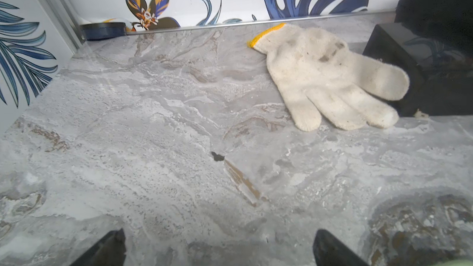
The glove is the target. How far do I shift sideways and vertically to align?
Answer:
12.5 cm right, 2.7 cm up
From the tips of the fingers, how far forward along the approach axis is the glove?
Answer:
16.4 cm
